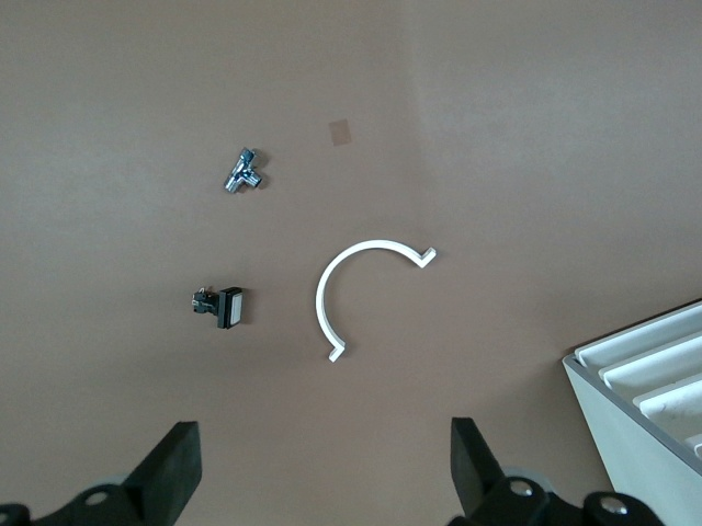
Give me the range from the camera to the spot at <33, 231>. [cm]

Depth: 57.3 centimeters.

If you measured straight from the spot at <376, 401> to the spot at <196, 105> with a ruler, what would you get in cm?

They're about 46.1 centimeters apart.

Estimate how far from the lens the spot at <196, 105> is. [cm]

54.0 centimeters, roughly.

Compute the depth of the spot at <77, 152> in camera coordinates. [cm]

Maybe 55.5 centimeters.

Is the spot at <163, 242> more distant from the camera than 30 centimeters?

yes

